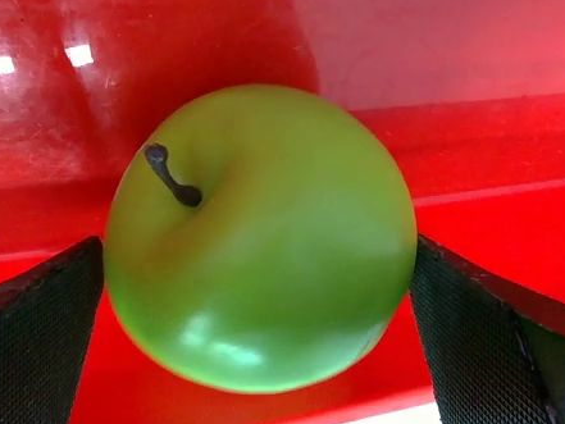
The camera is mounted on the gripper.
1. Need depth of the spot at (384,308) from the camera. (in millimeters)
122 mm
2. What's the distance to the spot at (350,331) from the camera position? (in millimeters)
116 mm
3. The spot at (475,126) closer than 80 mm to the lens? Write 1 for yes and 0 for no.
0
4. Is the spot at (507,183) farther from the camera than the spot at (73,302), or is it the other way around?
the spot at (507,183)
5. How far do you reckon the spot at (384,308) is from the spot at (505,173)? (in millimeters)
118 mm
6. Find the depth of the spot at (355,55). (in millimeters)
150 mm
